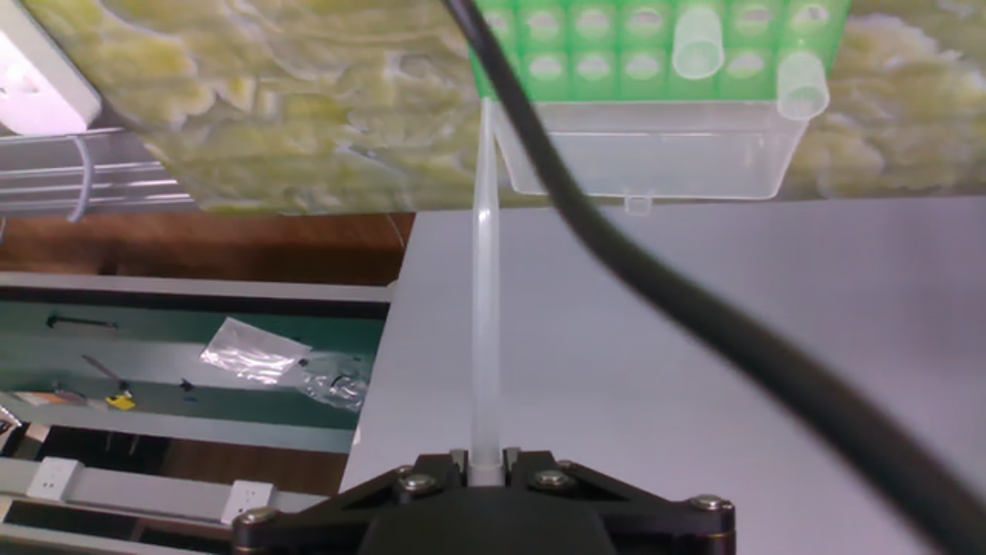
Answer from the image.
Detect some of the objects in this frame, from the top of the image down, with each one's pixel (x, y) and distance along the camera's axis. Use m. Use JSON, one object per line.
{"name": "clear plastic tube", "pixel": [698, 50], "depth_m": 0.213}
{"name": "green tube rack", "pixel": [560, 50], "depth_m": 0.239}
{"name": "white wall socket", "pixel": [42, 91], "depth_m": 0.466}
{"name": "clear plastic tube", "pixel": [803, 93], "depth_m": 0.221}
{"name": "clear plastic bag", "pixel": [245, 350], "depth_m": 1.091}
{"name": "clear plastic bag", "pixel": [336, 380], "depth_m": 1.123}
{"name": "yellow plastic part", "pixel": [125, 403], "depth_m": 1.392}
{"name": "white wall socket", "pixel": [54, 477], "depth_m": 1.521}
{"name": "white wall socket", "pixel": [244, 495], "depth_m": 1.409}

